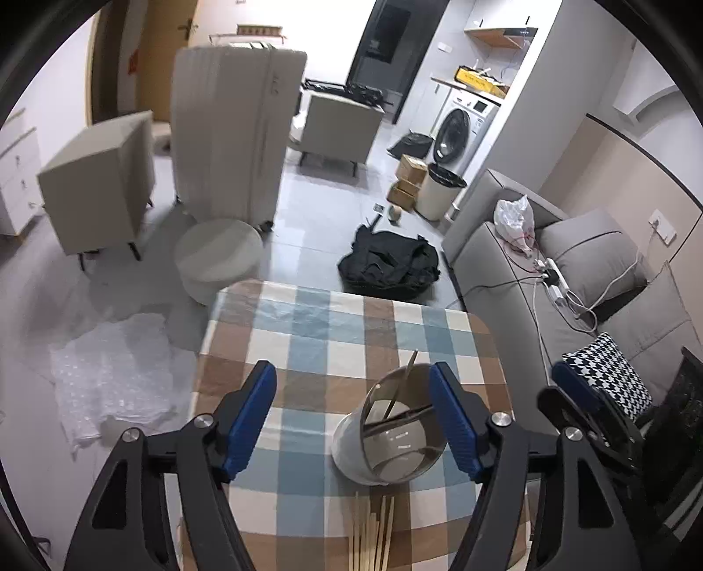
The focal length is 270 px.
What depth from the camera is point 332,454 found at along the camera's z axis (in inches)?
13.10

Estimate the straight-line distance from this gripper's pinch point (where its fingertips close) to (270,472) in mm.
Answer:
272

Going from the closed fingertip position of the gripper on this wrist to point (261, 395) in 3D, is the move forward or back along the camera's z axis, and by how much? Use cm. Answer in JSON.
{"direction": "back", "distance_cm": 2.9}

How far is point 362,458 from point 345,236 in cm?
106.8

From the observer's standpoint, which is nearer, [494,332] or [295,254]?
[494,332]

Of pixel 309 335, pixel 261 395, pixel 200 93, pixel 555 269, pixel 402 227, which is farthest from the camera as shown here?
pixel 402 227

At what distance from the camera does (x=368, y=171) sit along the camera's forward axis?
1716 millimetres

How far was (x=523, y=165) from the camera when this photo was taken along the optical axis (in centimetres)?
128.3

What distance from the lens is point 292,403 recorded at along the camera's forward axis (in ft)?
1.189

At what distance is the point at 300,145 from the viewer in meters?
1.402

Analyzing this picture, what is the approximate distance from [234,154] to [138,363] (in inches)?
26.19

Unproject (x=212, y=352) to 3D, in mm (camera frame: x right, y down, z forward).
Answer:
(-210, 80, 368)

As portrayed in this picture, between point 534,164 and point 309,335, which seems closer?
point 309,335

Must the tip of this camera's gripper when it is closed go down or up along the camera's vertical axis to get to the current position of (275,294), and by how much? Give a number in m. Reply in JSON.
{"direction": "up", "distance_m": 0.045}

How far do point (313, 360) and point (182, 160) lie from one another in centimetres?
89.5

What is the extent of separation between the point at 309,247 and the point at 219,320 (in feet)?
2.389

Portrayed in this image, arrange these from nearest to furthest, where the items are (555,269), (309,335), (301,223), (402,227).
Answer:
(309,335), (555,269), (301,223), (402,227)

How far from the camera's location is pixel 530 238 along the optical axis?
916 millimetres

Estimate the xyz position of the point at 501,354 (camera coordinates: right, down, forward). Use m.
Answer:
(0.495, 0.178, 0.779)

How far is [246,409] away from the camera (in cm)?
8.7

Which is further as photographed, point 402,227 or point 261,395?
point 402,227

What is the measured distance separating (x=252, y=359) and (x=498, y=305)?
806 mm

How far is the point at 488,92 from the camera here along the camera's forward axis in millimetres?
1279

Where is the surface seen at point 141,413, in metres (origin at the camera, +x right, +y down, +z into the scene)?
(-0.540, 0.294, 0.497)

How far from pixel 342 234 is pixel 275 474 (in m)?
1.048

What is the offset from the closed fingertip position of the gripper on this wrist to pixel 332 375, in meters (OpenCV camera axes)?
(-0.029, 0.082, 0.279)

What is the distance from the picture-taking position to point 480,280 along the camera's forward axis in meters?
0.965
